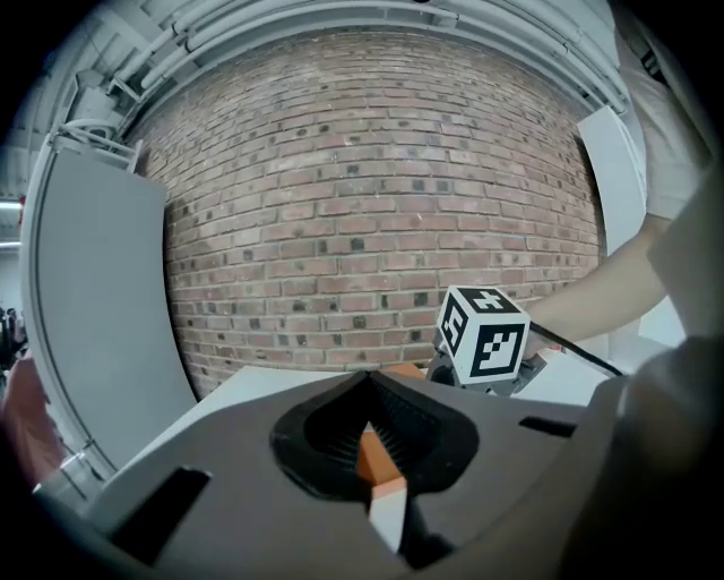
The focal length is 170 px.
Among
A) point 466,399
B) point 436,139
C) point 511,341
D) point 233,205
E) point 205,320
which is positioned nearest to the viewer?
point 466,399

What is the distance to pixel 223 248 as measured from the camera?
0.501m

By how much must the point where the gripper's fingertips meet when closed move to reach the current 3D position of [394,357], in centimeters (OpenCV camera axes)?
(9.2, 17.2, 42.7)

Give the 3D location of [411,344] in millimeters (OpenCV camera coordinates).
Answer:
(154, 182, 531)

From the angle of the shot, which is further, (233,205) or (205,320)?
(205,320)

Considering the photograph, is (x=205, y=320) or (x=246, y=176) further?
(x=205, y=320)

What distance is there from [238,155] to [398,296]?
0.781 m

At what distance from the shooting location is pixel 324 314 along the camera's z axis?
1.716 ft

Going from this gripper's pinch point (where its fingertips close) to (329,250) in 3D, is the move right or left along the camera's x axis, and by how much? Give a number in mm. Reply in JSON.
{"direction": "left", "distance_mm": 110}

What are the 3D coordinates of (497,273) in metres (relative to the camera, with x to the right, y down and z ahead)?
(0.455, -0.053, 0.497)

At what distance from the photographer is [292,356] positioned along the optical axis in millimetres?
544

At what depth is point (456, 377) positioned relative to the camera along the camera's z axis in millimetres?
181

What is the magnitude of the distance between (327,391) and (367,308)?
446mm

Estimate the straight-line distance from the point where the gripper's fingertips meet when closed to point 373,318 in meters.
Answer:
0.415

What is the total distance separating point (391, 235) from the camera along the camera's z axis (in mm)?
489

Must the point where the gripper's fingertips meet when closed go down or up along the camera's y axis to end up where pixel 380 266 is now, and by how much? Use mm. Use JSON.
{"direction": "up", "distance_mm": 120}

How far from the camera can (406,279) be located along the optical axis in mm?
505

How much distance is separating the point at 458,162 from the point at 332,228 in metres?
0.481

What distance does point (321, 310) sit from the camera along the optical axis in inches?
20.55

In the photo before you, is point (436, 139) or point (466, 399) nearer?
point (466, 399)

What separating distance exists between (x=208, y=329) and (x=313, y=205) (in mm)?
635

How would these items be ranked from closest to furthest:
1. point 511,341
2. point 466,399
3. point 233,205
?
point 466,399
point 511,341
point 233,205

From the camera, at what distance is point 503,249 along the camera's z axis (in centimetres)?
48.6

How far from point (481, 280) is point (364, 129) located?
2.078ft

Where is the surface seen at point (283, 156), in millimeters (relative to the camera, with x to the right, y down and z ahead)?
(-271, -446, 460)

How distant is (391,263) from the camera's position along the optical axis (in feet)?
1.641

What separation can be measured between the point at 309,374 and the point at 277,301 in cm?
26.4
